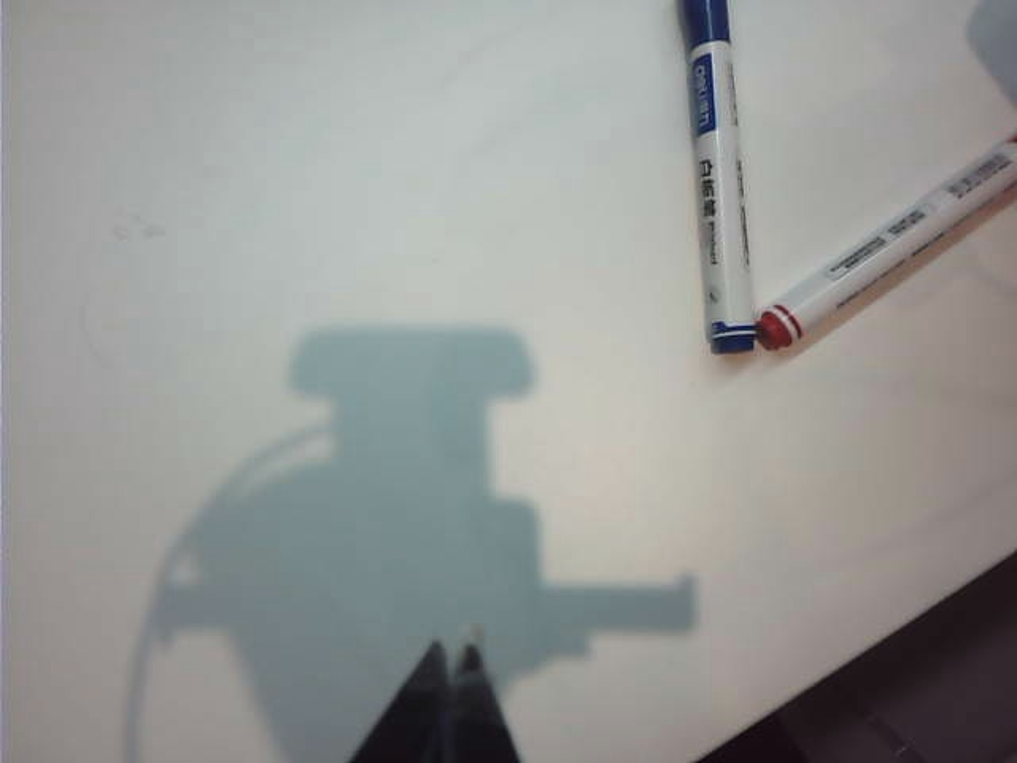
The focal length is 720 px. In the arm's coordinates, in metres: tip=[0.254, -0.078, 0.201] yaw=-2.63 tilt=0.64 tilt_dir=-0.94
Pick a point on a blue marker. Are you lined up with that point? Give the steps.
Blue marker: at (715, 177)
Going straight down, the gripper lands at: (536, 545)
Gap right in the picture ≈ 0.065 m
Gap up in the picture ≈ 0.136 m
Picture right, in the arm's axes = (cos(yaw), sin(yaw)) = (cos(-2.63), sin(-2.63)) = (-0.872, -0.490)
Picture up, in the arm's axes = (-sin(yaw), cos(yaw)) = (0.490, -0.872)
Move = gap right × picture right + gap up × picture up = 0.065 × (-0.872, -0.490) + 0.136 × (0.490, -0.872) = (0.010, -0.150) m
Goal = tip + move = (0.254, -0.078) + (0.010, -0.150) = (0.264, -0.228) m
Distance to move = √(0.010² + (-0.150)²) = 0.150 m
Lined up (within 0.02 m)? 0.150 ≥ 0.02, so no
